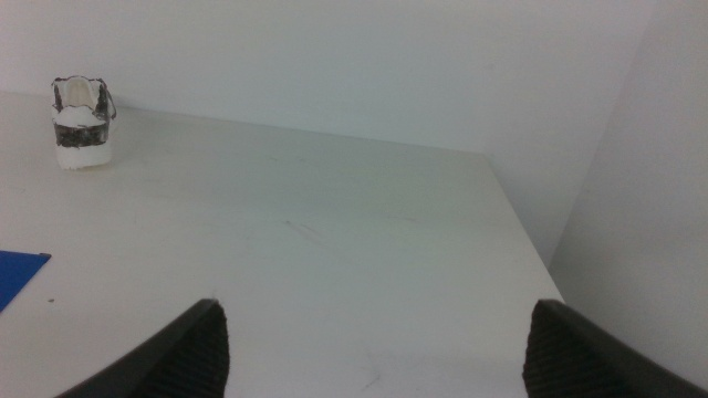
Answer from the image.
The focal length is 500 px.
1. camera to the shoe @ (81,122) distance pls
In inches, please. Just the number.
18.0
2. From this vantage point, how far off is the point at (521,348)? In inches, please. Just the number.
13.6
3. Does the point at (475,187) lie beyond 50 inches of the camera? Yes or no?
no
4. What's the distance from my viewpoint to the point at (627,117)? In inches, please. Just the number.
23.4
5. closer one? the point at (66,260) / the point at (555,158)
point at (66,260)
6. Please estimate how far the shoe @ (81,122) lies from the point at (521,348). In inches, please. Just the number.
16.4
7. Guess how far the point at (457,32) is from the lens. In inches, please. Just the number.
23.0
